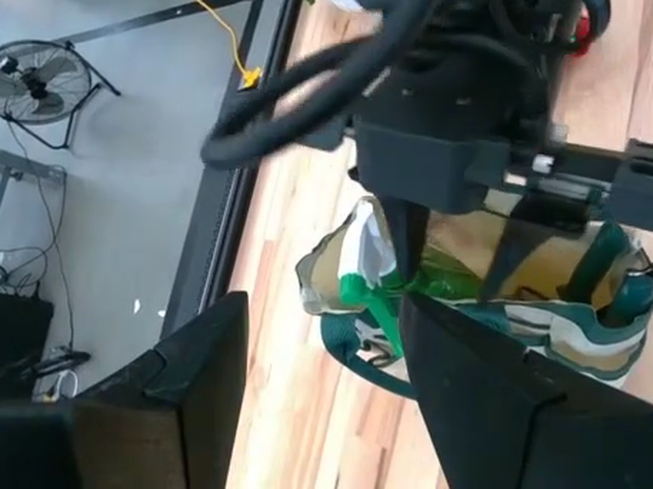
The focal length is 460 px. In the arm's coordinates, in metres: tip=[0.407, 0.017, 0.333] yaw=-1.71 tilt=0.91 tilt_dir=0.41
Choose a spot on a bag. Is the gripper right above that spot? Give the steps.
Bag: at (567, 331)
Going straight down, the gripper lands at: (536, 392)
Gap right in the image ≈ 0.040 m
Gap up in the image ≈ 0.021 m
Image right, in the arm's axes = (cos(yaw), sin(yaw)) = (cos(-1.71), sin(-1.71)) = (-0.139, -0.990)
Image up, in the arm's axes = (-sin(yaw), cos(yaw)) = (0.990, -0.139)
Move = gap right × image right + gap up × image up = 0.040 × (-0.139, -0.990) + 0.021 × (0.990, -0.139) = (0.015, -0.043) m
New position = tip + move = (0.407, 0.017) + (0.015, -0.043) = (0.422, -0.026) m
Distance to move = √(0.015² + (-0.043)²) = 0.046 m
Lined up (within 0.02 m)? 0.046 ≥ 0.02, so no
